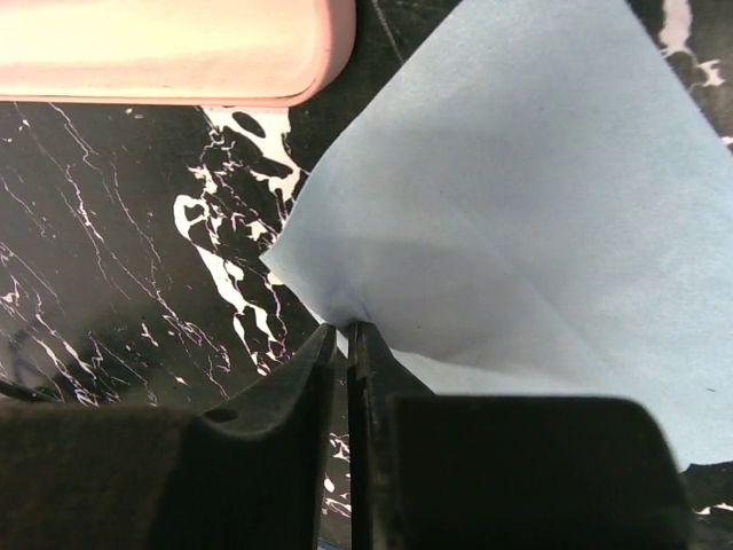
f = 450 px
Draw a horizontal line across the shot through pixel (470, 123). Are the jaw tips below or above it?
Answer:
In the shot, the jaw tips are below pixel (470, 123).
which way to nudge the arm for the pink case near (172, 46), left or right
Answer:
For the pink case near (172, 46), it's left.
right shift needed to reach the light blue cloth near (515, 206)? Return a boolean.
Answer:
True
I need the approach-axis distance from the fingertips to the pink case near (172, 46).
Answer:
Close to 2.9 cm.
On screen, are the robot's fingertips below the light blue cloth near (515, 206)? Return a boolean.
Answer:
True.
